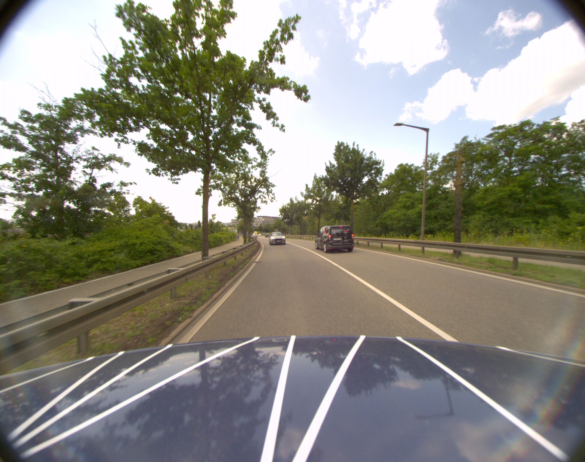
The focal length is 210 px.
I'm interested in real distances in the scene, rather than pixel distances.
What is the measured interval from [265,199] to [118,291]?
1711 centimetres

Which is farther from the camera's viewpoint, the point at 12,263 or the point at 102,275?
the point at 102,275

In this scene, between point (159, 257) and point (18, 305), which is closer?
point (18, 305)

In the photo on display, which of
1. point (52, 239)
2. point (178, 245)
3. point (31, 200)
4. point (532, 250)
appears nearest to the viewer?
point (31, 200)

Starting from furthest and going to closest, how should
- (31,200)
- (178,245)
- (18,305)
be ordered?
(178,245)
(31,200)
(18,305)

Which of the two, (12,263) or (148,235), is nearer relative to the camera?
(12,263)

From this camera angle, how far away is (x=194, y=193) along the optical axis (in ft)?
56.0

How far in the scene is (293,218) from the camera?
52975 millimetres

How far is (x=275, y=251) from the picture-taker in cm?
1699

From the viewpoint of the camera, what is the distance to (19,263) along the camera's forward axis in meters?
5.22

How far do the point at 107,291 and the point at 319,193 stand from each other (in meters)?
27.6

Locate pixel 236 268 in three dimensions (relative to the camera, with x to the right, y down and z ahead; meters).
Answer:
(-2.43, 1.49, 8.76)

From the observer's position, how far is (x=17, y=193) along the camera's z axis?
314 inches

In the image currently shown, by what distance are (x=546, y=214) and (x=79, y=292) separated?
105 ft

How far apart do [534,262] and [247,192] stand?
702 inches

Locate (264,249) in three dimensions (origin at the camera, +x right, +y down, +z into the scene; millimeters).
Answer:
(-2732, 1522, 19357)

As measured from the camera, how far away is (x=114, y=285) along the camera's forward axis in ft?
20.8

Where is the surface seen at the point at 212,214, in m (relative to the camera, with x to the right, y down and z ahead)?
(-14.34, -3.26, 36.22)

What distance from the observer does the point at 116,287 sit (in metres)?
6.17

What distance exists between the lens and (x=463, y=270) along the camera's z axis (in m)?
7.14

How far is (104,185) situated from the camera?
30.7 ft

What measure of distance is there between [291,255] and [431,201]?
20.6 m

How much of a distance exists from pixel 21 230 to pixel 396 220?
3062cm
